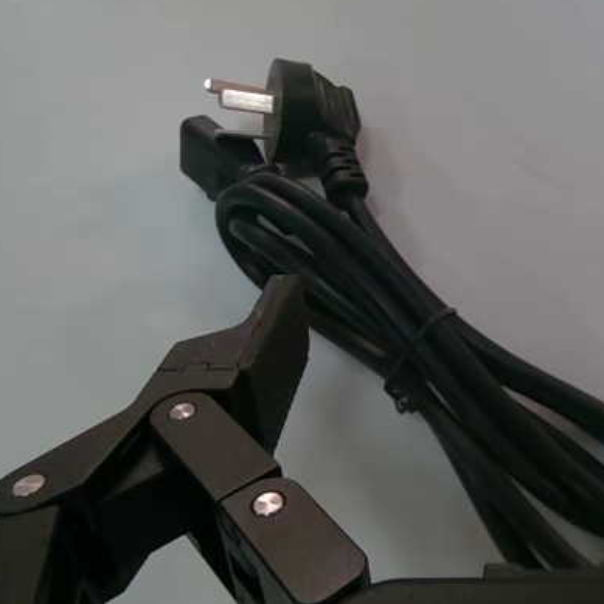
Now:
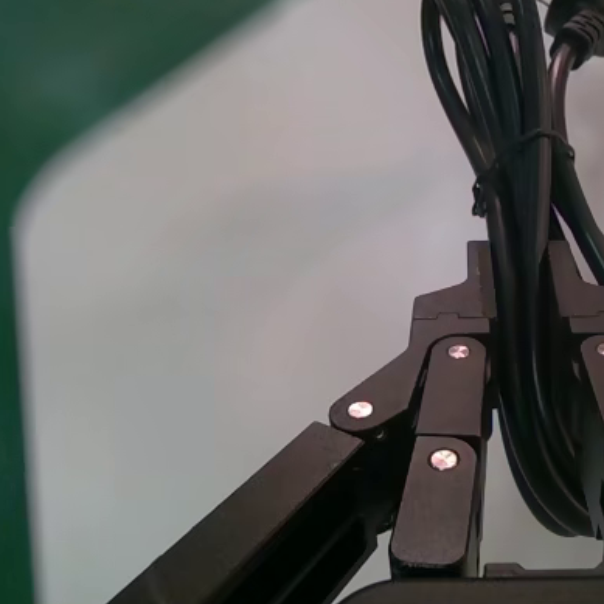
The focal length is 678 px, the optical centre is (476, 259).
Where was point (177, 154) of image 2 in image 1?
out of view
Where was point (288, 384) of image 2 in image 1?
out of view
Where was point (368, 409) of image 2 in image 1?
on the gripper
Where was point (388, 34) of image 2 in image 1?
out of view
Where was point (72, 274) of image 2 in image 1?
out of view
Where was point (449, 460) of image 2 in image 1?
on the gripper
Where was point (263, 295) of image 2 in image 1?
out of view
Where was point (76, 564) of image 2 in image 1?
out of view
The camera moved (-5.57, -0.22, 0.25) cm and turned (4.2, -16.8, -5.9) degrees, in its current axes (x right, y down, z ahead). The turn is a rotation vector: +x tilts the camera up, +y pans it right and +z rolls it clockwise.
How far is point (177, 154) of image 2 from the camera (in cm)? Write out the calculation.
In image 1: out of view, so can't triangulate
Depth ≈ 42.2 cm
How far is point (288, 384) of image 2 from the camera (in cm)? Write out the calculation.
In image 1: out of view, so can't triangulate
Depth ≈ 30.3 cm
